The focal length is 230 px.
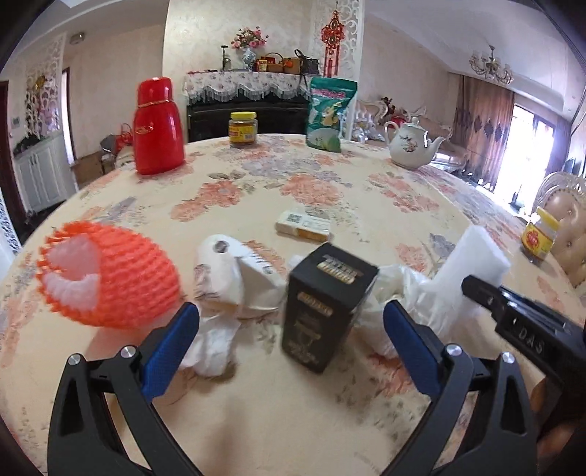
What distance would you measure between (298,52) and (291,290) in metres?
2.965

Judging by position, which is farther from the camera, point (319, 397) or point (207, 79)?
point (207, 79)

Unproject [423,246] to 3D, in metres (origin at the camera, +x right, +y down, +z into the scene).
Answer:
(0.189, 0.008, 0.288)

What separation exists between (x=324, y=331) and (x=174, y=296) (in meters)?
0.099

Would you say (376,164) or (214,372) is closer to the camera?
(214,372)

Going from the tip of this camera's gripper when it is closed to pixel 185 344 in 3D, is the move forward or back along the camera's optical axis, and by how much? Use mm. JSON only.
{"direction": "back", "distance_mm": 39}

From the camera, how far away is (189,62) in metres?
1.670

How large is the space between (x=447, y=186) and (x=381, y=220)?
40.5 centimetres

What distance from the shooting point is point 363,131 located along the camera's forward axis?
92.75 inches

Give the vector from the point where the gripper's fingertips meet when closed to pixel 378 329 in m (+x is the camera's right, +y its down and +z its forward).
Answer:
(0.062, 0.029, 0.014)

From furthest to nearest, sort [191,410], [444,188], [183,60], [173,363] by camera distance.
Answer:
[183,60]
[444,188]
[191,410]
[173,363]

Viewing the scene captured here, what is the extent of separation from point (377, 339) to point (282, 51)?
2.966m

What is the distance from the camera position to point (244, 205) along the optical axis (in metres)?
0.341

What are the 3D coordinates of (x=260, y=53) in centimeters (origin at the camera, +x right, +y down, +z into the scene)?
(-36.1, -211.6, 188.0)

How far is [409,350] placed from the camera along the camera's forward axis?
8.1cm

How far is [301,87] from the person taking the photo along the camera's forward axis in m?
2.148

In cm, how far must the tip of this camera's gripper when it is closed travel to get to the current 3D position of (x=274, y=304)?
5.4

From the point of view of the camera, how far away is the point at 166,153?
0.438 meters

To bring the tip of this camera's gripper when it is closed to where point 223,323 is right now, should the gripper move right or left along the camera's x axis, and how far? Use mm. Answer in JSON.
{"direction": "left", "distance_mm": 52}

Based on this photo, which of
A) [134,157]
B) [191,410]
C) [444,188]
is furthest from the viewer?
[444,188]

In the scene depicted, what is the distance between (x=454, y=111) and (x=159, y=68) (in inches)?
238.75

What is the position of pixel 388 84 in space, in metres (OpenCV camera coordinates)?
(1.632, -2.677, 2.921)

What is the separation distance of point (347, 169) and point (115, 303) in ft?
1.757

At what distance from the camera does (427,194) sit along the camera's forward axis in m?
0.463

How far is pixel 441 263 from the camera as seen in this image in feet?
0.845

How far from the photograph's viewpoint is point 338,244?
10.90 inches
